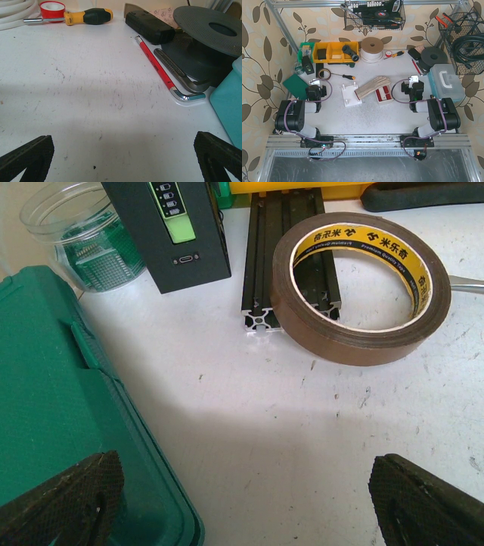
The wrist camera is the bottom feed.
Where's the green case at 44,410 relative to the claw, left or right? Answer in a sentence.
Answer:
Pretty sure it's left.
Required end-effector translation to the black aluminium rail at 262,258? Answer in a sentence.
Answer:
Move 0.009 m right, 0.051 m up and 0.151 m forward.
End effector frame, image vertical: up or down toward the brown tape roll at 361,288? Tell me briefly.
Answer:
Up, in its own frame.
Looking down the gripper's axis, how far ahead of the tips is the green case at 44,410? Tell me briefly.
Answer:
Still 0.034 m.
